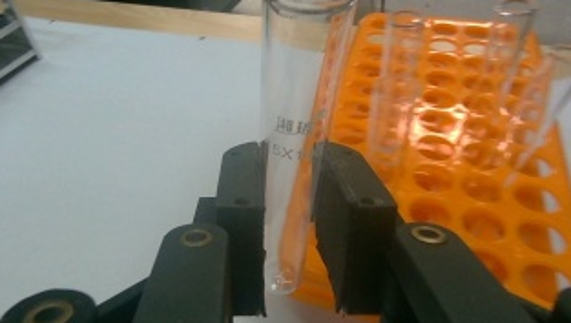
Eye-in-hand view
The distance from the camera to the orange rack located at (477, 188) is nineteen centimetres.
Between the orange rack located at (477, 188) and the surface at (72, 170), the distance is twenty-six centimetres.
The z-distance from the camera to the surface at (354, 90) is twenty-five centimetres.
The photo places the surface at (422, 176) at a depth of twenty centimetres.
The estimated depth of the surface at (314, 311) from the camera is twenty centimetres.
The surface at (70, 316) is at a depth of five centimetres.
